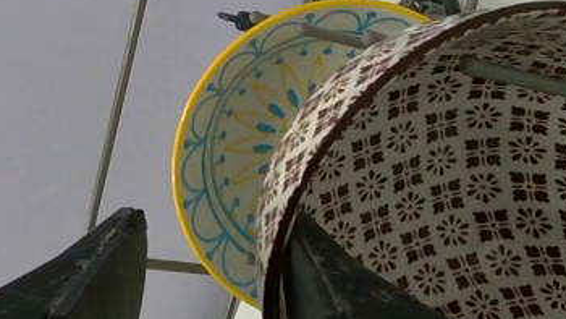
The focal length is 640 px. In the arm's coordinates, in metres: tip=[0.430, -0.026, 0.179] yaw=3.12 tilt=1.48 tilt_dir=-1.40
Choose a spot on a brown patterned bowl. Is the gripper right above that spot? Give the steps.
Brown patterned bowl: at (515, 208)
Spot straight below the gripper: (525, 272)
Gap right in the image ≈ 0.005 m
Gap up in the image ≈ 0.019 m
Image right, in the arm's axes = (cos(yaw), sin(yaw)) = (cos(3.12), sin(3.12)) = (-1.000, 0.022)
Image up, in the arm's axes = (-sin(yaw), cos(yaw)) = (-0.022, -1.000)
Move = gap right × image right + gap up × image up = 0.005 × (-1.000, 0.022) + 0.019 × (-0.022, -1.000) = (-0.005, -0.019) m
Target = tip + move = (0.430, -0.026) + (-0.005, -0.019) = (0.425, -0.045) m
Distance to move = √((-0.005)² + (-0.019)²) = 0.01965 m
Lined up (within 0.02 m)? 0.01965 < 0.02, so yes
